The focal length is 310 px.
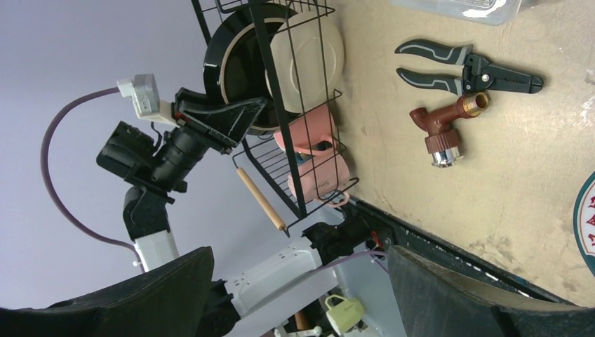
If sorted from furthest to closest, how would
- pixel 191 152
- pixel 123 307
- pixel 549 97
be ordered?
pixel 191 152 → pixel 549 97 → pixel 123 307

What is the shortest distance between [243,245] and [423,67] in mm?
728

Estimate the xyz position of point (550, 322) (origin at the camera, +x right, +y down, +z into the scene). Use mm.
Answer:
(41, 25, 50)

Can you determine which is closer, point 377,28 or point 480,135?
point 480,135

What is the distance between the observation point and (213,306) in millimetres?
554

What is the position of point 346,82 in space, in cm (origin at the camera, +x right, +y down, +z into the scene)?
(7.7, -15.9, 53.9)

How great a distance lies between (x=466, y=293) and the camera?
7.9 cm

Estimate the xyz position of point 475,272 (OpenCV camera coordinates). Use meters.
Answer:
(0.262, 0.151, 0.458)

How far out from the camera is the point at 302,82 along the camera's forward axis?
1.520 feet

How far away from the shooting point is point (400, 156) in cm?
50.0

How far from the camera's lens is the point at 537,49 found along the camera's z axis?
261 millimetres

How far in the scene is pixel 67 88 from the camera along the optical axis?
65.1 cm

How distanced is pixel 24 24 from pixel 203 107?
1.612 ft

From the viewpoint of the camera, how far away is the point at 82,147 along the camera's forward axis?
688 mm

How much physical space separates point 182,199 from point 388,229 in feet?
1.74

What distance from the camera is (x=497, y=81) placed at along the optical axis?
29.6 centimetres

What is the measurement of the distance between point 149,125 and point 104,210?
237mm

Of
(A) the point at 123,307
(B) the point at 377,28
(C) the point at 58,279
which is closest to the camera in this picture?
(A) the point at 123,307

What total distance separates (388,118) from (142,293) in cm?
45.5

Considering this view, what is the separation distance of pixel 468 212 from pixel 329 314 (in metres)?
0.73

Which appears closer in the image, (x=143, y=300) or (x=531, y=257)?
(x=143, y=300)

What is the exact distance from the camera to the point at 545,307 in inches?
2.43

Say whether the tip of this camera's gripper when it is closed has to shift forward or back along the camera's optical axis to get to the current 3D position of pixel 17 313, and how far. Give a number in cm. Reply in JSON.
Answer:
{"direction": "back", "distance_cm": 10.1}

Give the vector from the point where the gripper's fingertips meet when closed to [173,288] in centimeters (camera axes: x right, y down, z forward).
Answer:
(-4.0, 0.2, -4.7)

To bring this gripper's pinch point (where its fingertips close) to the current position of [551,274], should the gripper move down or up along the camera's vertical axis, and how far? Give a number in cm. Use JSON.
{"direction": "down", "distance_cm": 8.2}

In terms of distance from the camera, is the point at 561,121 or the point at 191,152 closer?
the point at 561,121

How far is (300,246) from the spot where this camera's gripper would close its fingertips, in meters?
0.51
